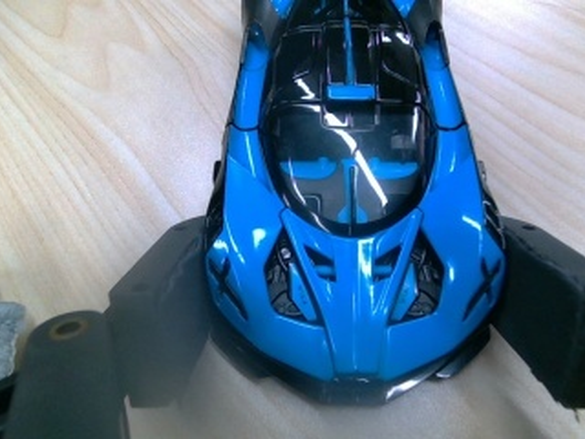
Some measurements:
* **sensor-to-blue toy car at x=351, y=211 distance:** 7.9 centimeters
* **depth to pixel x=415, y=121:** 8.4 centimeters
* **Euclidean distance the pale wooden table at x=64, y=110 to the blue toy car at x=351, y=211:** 12.0 centimeters
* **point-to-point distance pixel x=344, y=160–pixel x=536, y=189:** 7.4 centimeters
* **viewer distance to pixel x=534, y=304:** 7.0 centimeters
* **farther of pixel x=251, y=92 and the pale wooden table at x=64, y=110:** the pale wooden table at x=64, y=110
